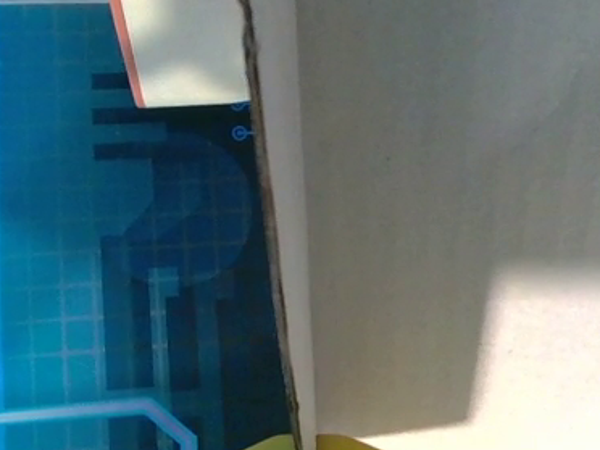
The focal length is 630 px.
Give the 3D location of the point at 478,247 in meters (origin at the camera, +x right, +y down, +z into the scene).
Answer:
(0.023, 0.003, 0.080)

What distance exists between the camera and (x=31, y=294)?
702 millimetres

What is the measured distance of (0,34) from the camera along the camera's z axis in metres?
0.740

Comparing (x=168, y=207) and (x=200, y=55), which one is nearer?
(x=200, y=55)

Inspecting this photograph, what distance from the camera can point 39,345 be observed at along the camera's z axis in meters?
0.695

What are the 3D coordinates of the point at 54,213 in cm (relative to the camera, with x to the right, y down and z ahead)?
(-27.9, -1.3, 71.8)

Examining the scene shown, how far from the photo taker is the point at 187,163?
2.444 feet

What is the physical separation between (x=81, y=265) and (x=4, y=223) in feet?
0.322

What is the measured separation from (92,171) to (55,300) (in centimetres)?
15.2

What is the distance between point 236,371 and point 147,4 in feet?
1.648

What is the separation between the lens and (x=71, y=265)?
0.712m

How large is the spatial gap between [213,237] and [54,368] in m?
0.227

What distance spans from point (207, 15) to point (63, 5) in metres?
0.530

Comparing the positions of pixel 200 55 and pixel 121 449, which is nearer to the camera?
pixel 200 55

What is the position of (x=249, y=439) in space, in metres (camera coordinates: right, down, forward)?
(-0.057, 0.243, 0.710)

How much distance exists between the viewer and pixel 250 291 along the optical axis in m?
0.734

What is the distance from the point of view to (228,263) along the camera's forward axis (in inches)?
28.92

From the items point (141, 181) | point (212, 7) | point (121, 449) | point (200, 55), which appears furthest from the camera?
point (141, 181)

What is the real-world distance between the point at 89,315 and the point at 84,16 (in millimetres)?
353

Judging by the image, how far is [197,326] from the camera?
72.0 centimetres

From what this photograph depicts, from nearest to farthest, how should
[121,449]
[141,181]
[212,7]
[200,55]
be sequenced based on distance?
[212,7] < [200,55] < [121,449] < [141,181]

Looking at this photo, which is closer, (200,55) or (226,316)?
(200,55)

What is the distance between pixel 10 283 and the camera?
2.301 feet
